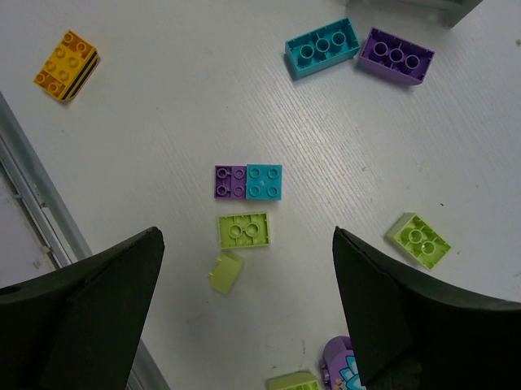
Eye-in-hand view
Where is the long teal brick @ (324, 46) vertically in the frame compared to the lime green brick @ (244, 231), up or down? up
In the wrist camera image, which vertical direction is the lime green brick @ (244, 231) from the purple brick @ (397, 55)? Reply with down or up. down
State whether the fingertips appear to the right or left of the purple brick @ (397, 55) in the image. left
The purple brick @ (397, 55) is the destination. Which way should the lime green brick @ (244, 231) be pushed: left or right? right
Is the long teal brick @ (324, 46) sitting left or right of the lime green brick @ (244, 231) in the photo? right
